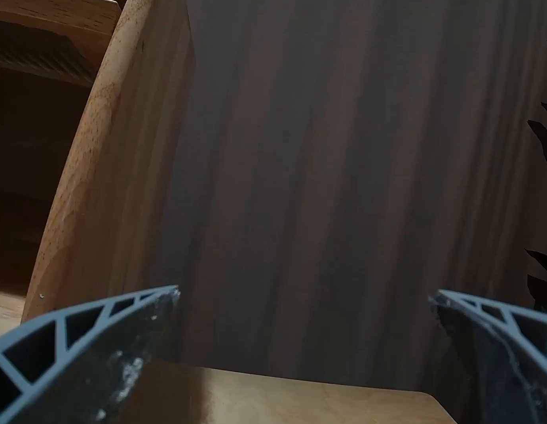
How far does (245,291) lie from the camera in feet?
3.49

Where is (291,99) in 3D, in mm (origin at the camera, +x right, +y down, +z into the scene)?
(45, -308, 1035)

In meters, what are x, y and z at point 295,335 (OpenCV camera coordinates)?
(0.059, 0.346, 1.084)

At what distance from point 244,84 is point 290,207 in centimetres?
35.7

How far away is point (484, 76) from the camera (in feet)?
3.46

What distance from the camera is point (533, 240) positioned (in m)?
1.13

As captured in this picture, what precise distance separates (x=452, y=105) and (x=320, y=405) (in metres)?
0.93

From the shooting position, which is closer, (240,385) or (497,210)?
(240,385)

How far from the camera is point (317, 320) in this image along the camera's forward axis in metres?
1.08

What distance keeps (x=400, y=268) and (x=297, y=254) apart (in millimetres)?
308

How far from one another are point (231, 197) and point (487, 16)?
0.95 meters

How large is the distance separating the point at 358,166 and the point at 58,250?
3.157 ft

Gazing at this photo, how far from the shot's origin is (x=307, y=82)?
103.4 centimetres

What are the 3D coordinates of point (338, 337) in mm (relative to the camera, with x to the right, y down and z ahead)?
(180, 359, 1096)

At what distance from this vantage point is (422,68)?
104.1cm

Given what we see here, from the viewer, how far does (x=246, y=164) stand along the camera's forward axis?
1.04m

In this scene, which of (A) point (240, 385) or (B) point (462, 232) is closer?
(A) point (240, 385)

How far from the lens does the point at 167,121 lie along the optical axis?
1.031 feet

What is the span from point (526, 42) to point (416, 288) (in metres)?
0.85

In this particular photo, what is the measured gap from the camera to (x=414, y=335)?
1.12 metres

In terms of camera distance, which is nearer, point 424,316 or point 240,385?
point 240,385
